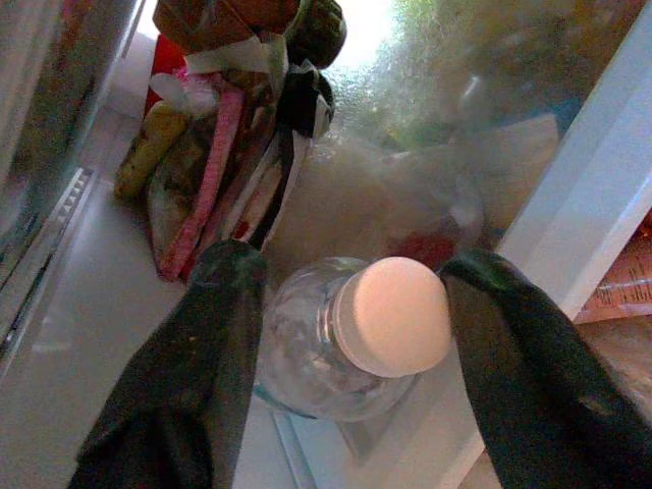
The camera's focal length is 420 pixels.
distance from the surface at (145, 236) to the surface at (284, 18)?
~214 mm
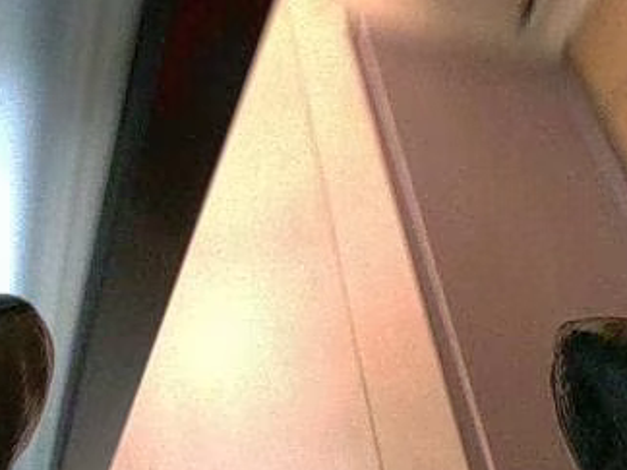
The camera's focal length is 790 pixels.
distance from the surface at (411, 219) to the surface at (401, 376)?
~275 mm
